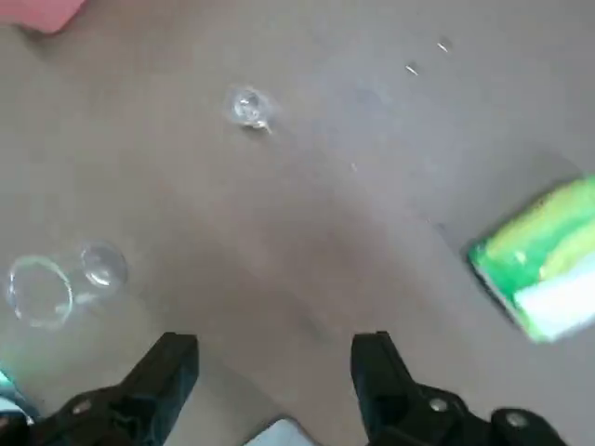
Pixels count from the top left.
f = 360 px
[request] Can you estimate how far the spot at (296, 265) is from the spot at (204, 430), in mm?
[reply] 261 millimeters or so.
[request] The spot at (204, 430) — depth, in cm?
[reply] Maybe 47.0 centimeters.
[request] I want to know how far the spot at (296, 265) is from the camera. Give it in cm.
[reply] Somewhere near 41.4 centimeters.
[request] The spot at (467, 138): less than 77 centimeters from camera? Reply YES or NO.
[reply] YES
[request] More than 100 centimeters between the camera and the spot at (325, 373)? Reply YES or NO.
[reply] NO
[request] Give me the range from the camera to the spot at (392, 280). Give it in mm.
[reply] 396 millimeters from the camera.
